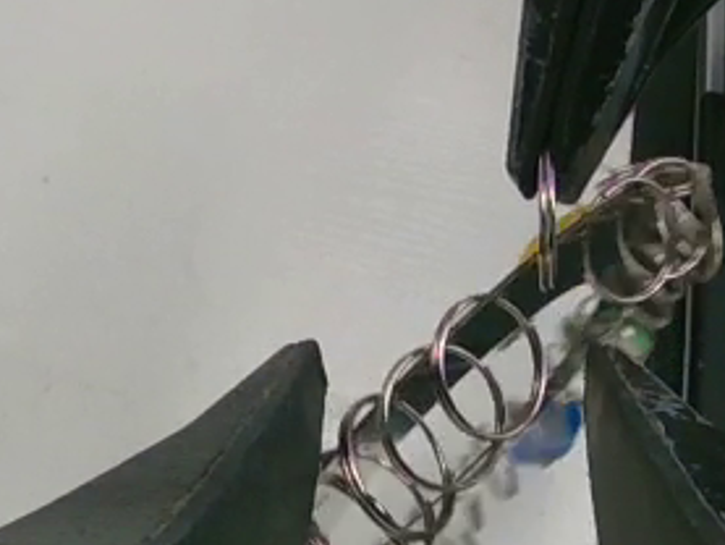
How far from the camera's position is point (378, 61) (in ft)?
1.678

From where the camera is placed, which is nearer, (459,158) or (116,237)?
(116,237)

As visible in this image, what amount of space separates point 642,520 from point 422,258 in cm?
35.9

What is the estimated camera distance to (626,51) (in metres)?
0.148

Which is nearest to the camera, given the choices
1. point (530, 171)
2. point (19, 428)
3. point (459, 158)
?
point (530, 171)

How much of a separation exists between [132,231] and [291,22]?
14.1cm

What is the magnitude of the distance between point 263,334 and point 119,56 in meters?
0.163

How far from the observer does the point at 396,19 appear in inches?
20.71

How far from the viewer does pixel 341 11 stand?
525mm

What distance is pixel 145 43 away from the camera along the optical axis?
505 millimetres

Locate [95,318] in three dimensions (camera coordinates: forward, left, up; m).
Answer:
(0.433, 0.108, -0.018)

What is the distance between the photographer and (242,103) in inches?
19.37

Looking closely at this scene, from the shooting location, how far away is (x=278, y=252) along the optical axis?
0.454m

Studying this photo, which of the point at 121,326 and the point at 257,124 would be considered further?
the point at 257,124

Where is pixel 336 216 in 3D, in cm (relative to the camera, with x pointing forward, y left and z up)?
(46.5, 1.1, 2.5)

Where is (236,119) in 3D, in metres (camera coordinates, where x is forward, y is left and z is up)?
(0.488, 0.058, 0.072)

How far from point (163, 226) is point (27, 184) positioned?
0.063 m

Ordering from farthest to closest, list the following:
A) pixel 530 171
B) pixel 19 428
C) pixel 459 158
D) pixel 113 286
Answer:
pixel 459 158 → pixel 113 286 → pixel 19 428 → pixel 530 171

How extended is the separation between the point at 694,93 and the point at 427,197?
6.40 inches

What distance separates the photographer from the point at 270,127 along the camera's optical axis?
486mm

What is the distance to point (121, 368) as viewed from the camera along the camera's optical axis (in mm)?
423

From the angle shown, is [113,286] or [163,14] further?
[163,14]

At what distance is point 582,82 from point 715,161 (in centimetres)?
36.8
